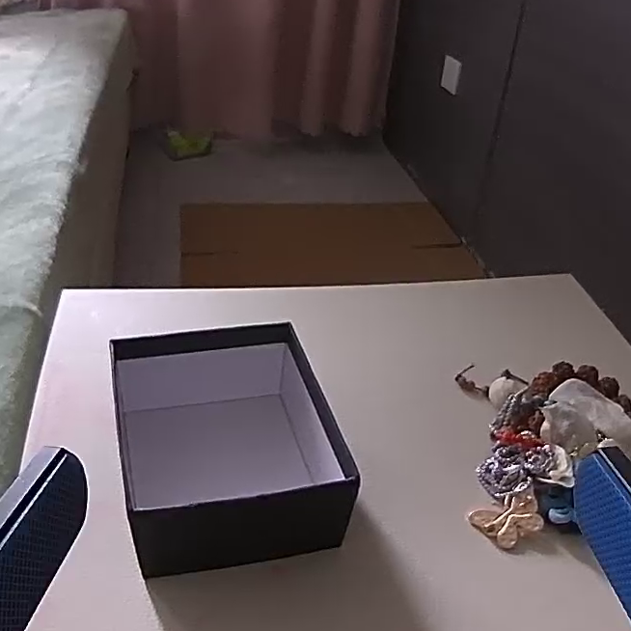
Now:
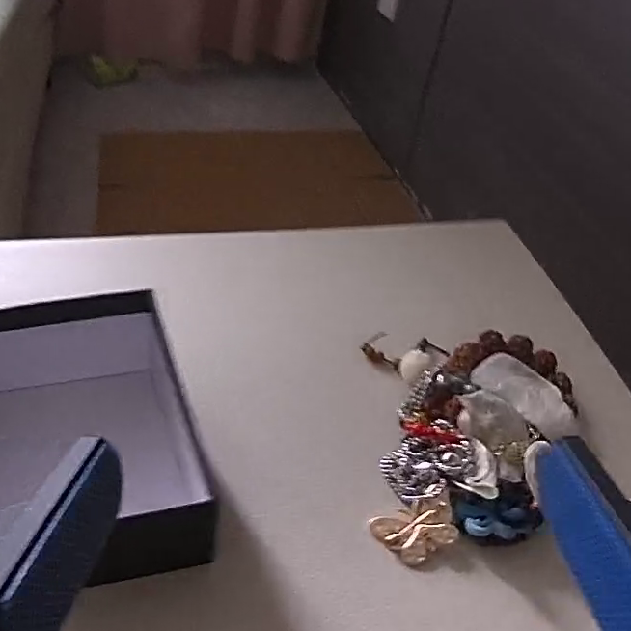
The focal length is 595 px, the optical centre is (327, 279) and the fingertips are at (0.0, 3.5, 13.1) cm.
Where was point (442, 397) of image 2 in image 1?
[526, 414]
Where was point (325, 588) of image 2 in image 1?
[434, 566]
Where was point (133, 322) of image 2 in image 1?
[272, 351]
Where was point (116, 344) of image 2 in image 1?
[255, 370]
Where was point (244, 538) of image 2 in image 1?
[367, 527]
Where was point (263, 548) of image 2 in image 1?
[383, 535]
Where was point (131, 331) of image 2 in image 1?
[269, 359]
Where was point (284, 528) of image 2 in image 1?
[399, 519]
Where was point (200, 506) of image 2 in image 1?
[343, 488]
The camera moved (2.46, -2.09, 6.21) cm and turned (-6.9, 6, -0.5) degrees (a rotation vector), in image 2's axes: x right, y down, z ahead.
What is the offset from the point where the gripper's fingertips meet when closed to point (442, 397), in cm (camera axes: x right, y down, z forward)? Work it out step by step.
In image 1: (526, 414)
Lens distortion: too large to triangulate
Depth by eye ≈ 29.3 cm
Right of the camera ≈ 5.8 cm
Down from the camera ≈ 6.0 cm
Offset = (right, down, depth) − fingertips = (5.8, 6.0, 29.3) − (0.0, 3.5, 13.1) = (5.8, 2.5, 16.2) cm
Between the fingers? no
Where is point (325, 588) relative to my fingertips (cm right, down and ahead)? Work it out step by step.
In image 1: (434, 566)
Lens distortion: noticeable, but triangulation still works here
Without the rotation = (434, 566) rotated by (6.9, -6, 0.5) degrees = (365, 480)
Parallax in y = 480 − 588 = -108 px
Pixels from centre = 480 − 279 = 201 px
Depth = (focal length × move down − pixels from centre × move ahead) ÷ parallax = (595 × (-2.09) − 201 × 6.21) ÷ (-108) = (-1243.55 − 1248.21) ÷ (-108) = -2491.76 ÷ (-108) = 23.1 cm
Right of the camera ≈ -0.1 cm
Down from the camera ≈ 13.2 cm
Offset = (right, down, depth) − fingertips = (-0.1, 13.2, 23.1) − (0.0, 3.5, 13.1) = (-0.1, 9.7, 10.0) cm
Between the fingers? no
